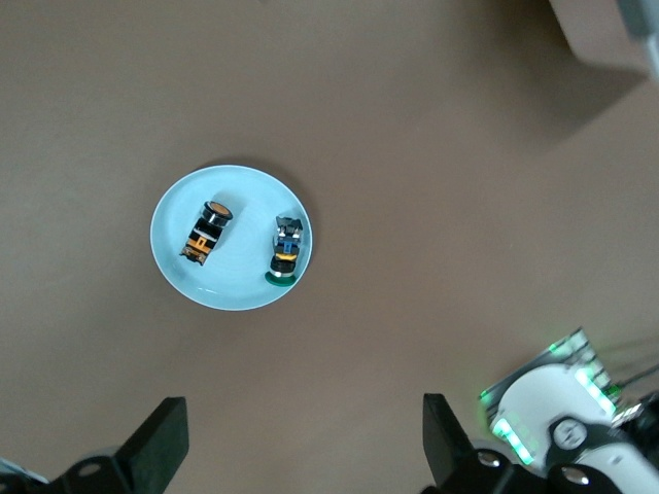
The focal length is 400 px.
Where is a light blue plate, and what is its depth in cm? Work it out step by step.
Pixel: (238, 287)
Edges: (159, 201), (302, 273)
Apparent size = √((302 − 159)² + (273 − 201)²) = 160 px
Physical size ≈ 18.4 cm
Depth = focal length × physical size / apparent size = 400 × 18.4 / 160 = 46.0 cm
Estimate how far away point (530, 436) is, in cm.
59.8
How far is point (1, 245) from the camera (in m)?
0.447
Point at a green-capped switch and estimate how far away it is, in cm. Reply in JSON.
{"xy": [286, 248], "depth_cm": 46.0}
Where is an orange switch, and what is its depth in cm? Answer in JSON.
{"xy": [207, 230], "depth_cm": 44.0}
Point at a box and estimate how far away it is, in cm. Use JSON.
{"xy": [618, 31], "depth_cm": 33.2}
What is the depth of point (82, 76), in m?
0.392
